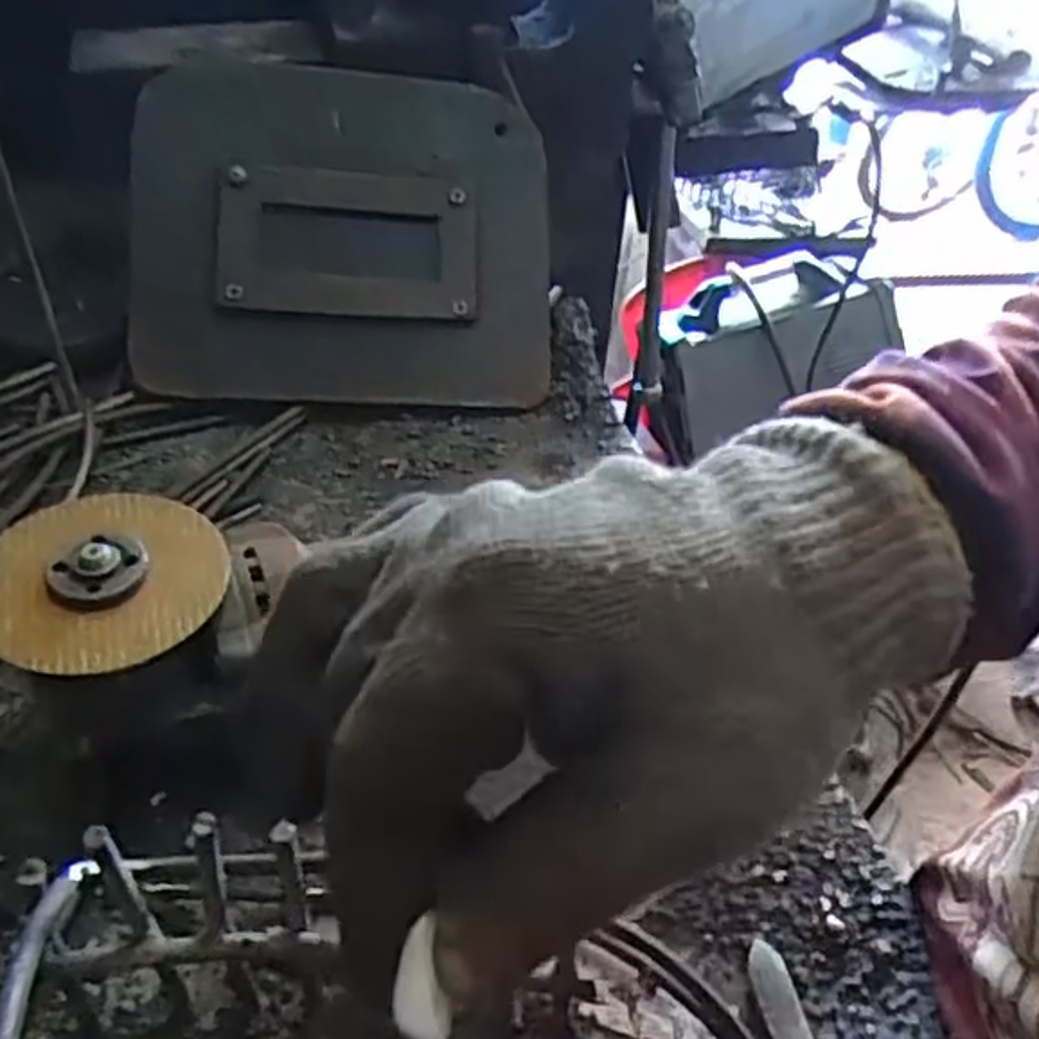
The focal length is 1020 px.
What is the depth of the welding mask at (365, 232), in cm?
54.4
